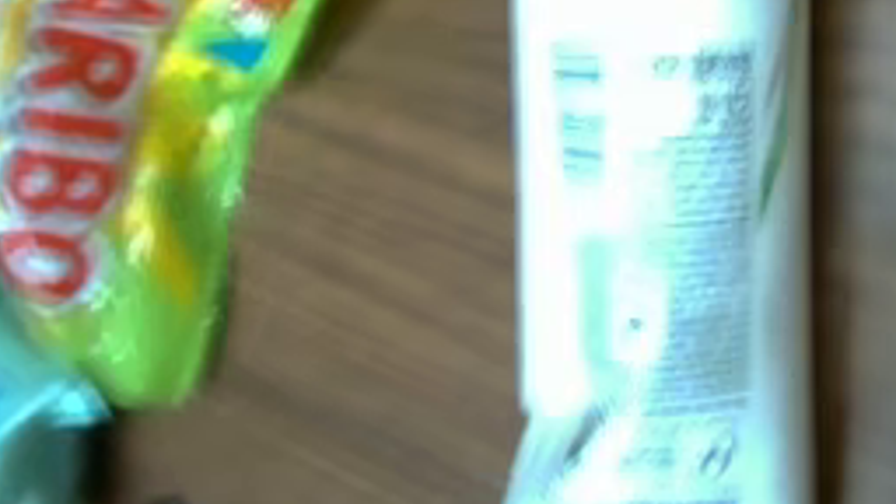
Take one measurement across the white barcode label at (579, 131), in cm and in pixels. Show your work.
True size ≈ 2.1 cm
Edge pixels: (579, 50), (579, 183)
Size in the image = 183 - 50 = 133 px
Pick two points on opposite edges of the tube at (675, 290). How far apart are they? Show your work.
True size ≈ 4.8 cm
Edge pixels: (520, 283), (807, 296)
Size in the image = √((807 - 520)² + (296 - 283)²) = 287 px
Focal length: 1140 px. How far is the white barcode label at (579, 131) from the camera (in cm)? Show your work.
Depth = focal length · true size / size in the image = 1140 · 2.1 / 133 = 18.0 cm
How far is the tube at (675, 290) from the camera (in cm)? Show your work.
Depth = focal length · true size / size in the image = 1140 · 4.8 / 287 = 19.1 cm
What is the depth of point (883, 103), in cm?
20.2
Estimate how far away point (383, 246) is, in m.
0.258
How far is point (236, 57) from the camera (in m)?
0.254
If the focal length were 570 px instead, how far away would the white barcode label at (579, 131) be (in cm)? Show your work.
Depth = focal length · true size / size in the image = 570 · 2.1 / 133 = 9.0 cm
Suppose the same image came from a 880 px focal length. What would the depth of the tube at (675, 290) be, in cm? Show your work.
Depth = focal length · true size / size in the image = 880 · 4.8 / 287 = 14.7 cm
